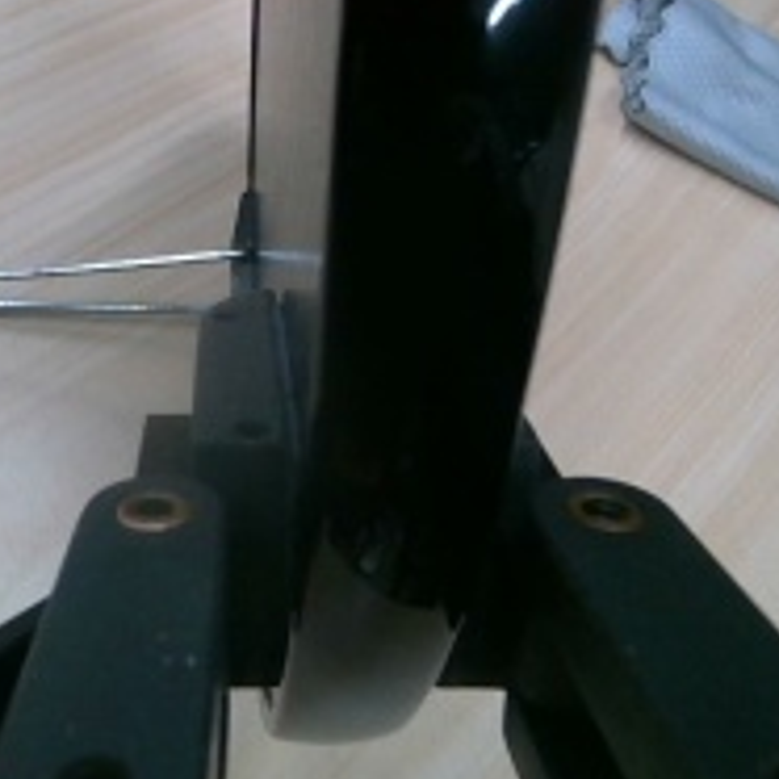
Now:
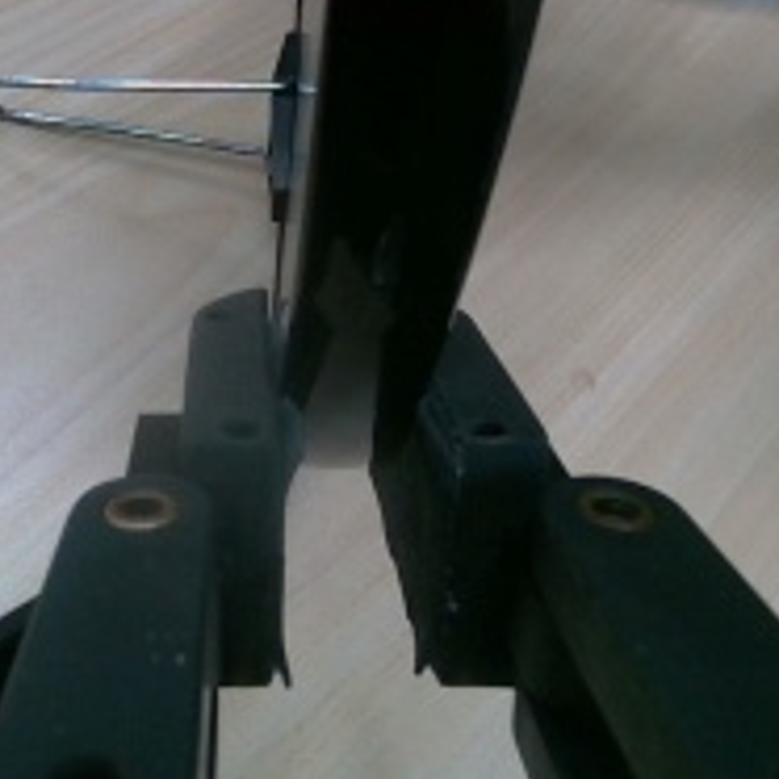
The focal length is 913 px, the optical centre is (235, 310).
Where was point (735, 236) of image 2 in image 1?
[777, 373]
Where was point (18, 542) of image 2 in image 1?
hidden
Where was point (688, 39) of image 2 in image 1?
[722, 180]
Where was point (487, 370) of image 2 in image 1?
on the gripper
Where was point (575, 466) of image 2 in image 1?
hidden
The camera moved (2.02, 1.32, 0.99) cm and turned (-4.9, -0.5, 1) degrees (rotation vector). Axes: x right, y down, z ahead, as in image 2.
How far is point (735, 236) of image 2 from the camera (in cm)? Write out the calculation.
Same point in image 1: (777, 373)
Lens distortion: small
Without the rotation = (777, 373) rotated by (4.9, 0.5, -1) degrees = (787, 285)
Disparity in x = 787 - 735 = 52 px
Pixels from centre = 787 - 235 = 552 px
Depth = (focal length · move right - pixels from centre · move ahead) / disparity = (913 · 2.02 - 552 · 0.99) / 52 = (1844.26 - 546.48) / 52 = 1297.78 / 52 = 25.0 cm
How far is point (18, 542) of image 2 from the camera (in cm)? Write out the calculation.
Same point in image 1: hidden, so can't triangulate
Depth by eye ≈ 17.5 cm
